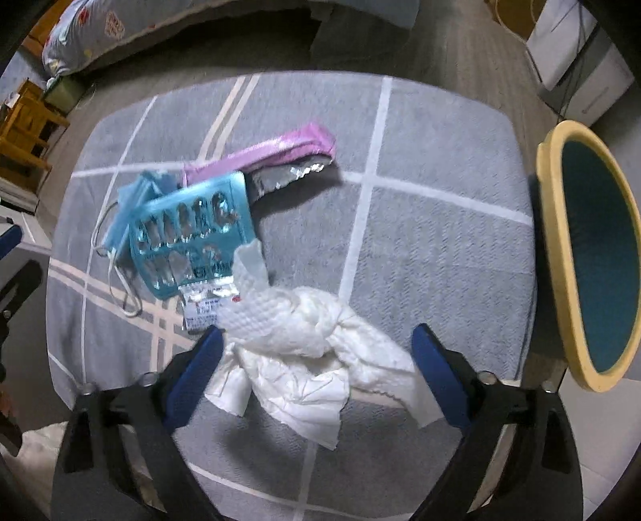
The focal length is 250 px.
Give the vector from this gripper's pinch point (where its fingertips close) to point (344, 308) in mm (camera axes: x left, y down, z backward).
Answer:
(-13, -13, 4)

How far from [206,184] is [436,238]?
14.2cm

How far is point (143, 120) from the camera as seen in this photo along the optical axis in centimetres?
18.4

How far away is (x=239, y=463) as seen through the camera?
0.13 m

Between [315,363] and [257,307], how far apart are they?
0.165 feet

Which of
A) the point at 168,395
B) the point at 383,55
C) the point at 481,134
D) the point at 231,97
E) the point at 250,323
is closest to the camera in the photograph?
the point at 168,395

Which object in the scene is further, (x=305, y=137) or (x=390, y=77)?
(x=390, y=77)

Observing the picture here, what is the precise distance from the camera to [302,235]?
0.15m

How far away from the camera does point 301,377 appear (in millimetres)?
130

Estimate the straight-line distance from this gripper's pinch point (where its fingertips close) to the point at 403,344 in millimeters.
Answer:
50

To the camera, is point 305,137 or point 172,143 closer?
point 305,137

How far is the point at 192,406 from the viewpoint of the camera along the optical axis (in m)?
0.07

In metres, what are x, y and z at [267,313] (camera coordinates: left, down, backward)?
(0.023, 0.024, -0.112)

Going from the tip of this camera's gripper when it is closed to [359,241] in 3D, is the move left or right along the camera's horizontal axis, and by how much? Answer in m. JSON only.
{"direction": "right", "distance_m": 0.023}

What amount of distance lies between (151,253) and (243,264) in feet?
0.26

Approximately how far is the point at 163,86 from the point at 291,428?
87.0cm

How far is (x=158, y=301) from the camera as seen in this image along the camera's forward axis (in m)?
0.15

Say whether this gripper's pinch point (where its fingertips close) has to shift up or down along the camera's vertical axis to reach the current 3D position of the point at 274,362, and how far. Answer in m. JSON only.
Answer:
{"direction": "down", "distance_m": 0.019}

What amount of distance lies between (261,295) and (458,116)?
0.638 ft

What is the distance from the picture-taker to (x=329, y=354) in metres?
0.13

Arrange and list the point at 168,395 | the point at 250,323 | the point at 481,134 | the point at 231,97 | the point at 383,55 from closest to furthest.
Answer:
the point at 168,395, the point at 250,323, the point at 481,134, the point at 231,97, the point at 383,55

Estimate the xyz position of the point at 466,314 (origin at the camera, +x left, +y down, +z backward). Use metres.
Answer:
(-0.091, 0.032, -0.128)

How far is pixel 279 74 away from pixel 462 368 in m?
0.25

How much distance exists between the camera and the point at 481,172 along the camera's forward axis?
0.456 feet

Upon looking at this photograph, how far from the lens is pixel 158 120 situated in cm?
18.1

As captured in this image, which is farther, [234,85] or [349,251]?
[234,85]

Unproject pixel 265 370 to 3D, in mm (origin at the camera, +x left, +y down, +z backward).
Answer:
(29, 60, -126)
